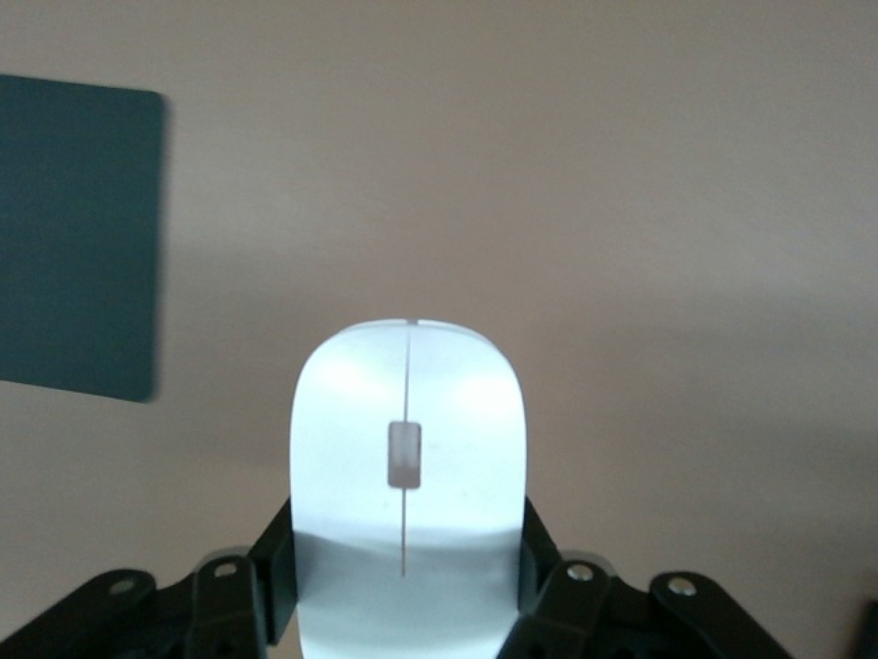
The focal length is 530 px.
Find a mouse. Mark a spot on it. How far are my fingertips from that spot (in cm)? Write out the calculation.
Where the fingertips would meet: at (409, 536), depth ~ 16.4 cm
Mouse: at (409, 431), depth ~ 12.3 cm
Forward = object depth - fingertip depth = 12.3 - 16.4 = -4.1 cm
Right of the fingertips ~ 0.3 cm
Down from the fingertips ~ -4.0 cm
Straight-line distance = sqrt(forward**2 + right**2 + down**2) = sqrt((-4.1)**2 + 0.3**2 + (-4.0)**2) = 5.7 cm
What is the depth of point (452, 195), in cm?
33.5
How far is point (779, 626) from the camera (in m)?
0.355
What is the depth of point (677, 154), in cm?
32.0
